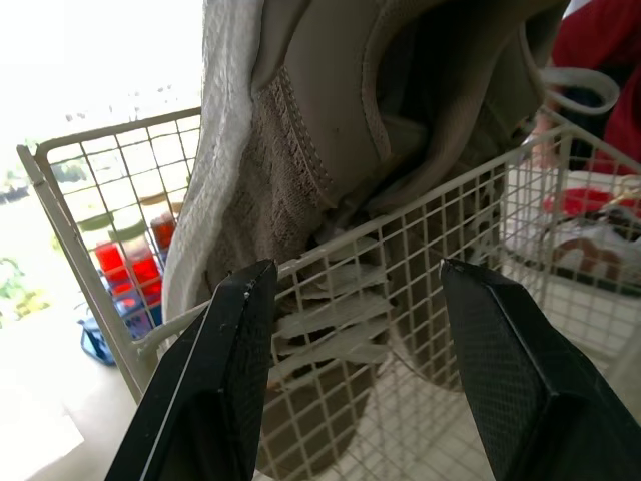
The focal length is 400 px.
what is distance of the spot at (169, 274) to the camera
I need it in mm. 148 mm.
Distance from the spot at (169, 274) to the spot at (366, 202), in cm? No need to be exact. 8 cm.
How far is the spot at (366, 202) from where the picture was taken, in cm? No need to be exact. 13 cm.
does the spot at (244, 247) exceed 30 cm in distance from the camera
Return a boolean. False
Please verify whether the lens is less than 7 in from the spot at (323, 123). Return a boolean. True
